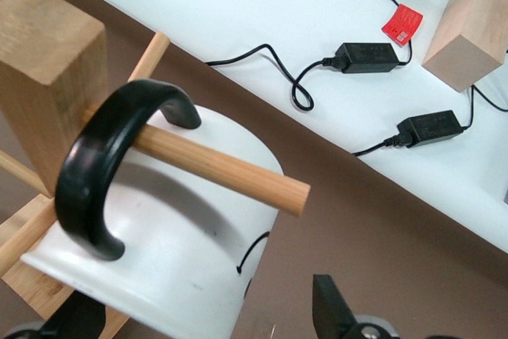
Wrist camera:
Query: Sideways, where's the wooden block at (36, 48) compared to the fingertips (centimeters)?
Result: Left: 4.0 centimeters.
